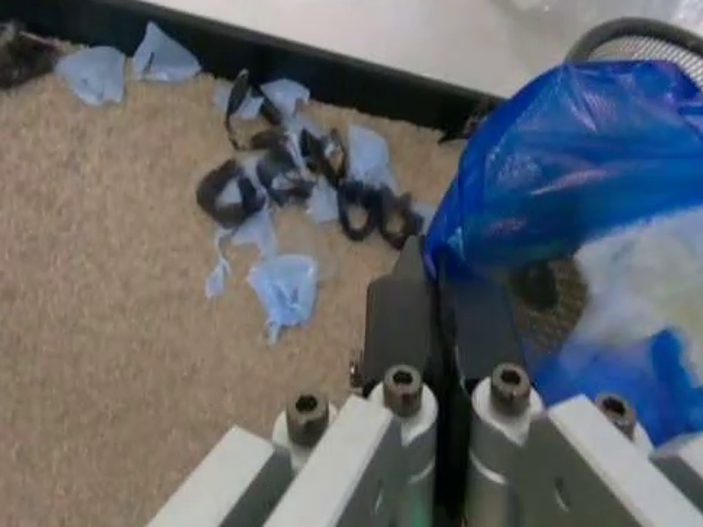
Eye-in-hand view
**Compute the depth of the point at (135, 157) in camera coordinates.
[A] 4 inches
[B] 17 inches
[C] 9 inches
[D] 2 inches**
B

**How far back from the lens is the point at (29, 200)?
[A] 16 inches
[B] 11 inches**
A

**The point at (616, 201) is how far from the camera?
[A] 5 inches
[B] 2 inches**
A

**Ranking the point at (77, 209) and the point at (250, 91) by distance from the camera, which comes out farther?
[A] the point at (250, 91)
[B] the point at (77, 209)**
A

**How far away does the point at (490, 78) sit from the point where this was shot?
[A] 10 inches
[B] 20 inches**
B

